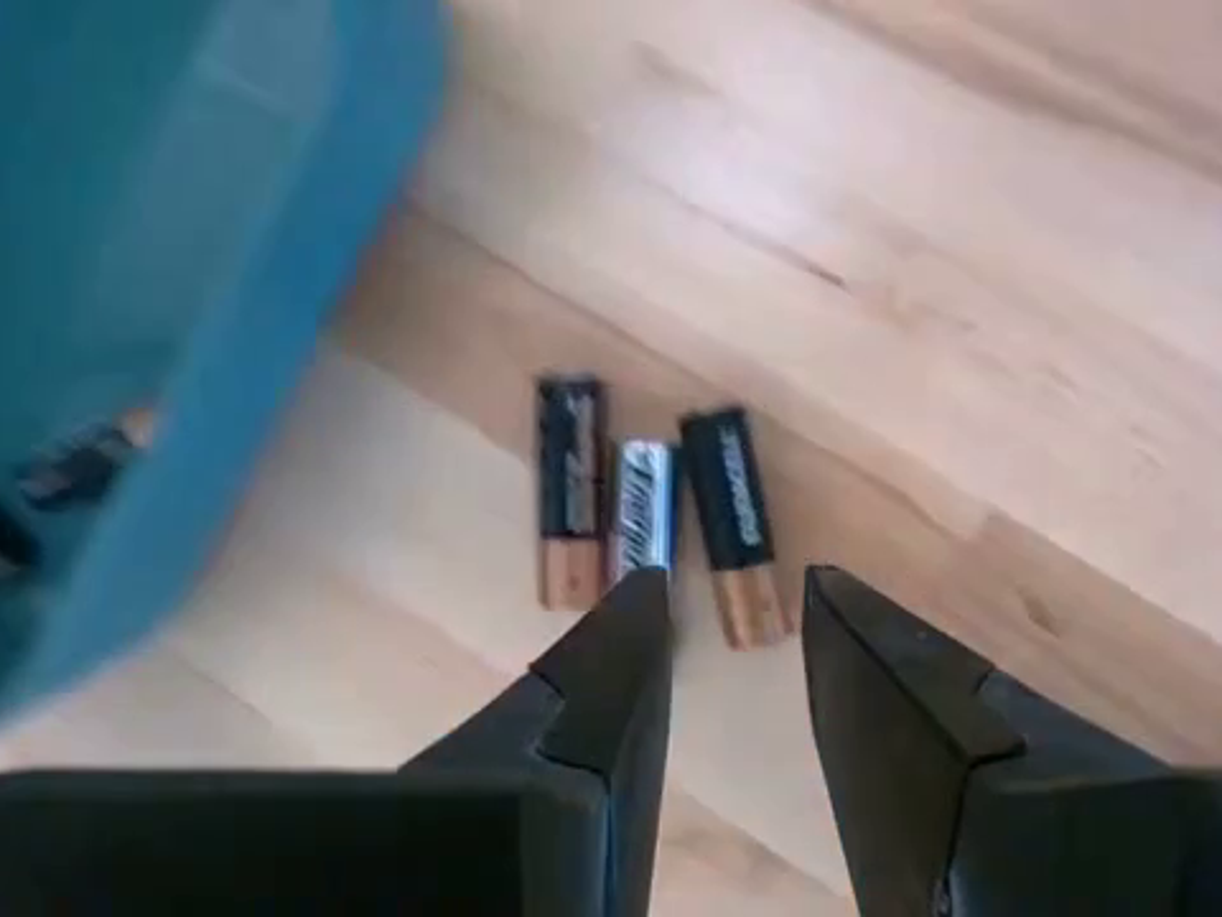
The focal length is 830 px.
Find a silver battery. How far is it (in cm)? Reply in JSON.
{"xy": [645, 459], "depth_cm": 16.8}
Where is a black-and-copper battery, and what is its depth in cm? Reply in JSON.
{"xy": [719, 444], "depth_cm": 16.7}
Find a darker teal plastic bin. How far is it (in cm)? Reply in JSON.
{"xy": [118, 164], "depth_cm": 19.2}
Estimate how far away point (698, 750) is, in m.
0.18
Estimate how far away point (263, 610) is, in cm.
19.7
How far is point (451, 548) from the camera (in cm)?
18.8
